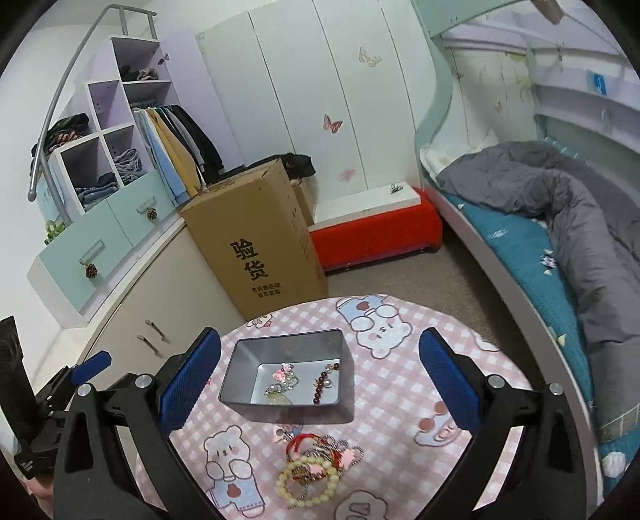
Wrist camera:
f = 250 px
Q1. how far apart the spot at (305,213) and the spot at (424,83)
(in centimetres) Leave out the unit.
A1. 113.2

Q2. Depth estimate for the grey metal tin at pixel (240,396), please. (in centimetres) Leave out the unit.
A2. 27.4

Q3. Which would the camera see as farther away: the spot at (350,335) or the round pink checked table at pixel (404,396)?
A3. spot at (350,335)

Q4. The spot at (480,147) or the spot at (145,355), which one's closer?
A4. spot at (145,355)

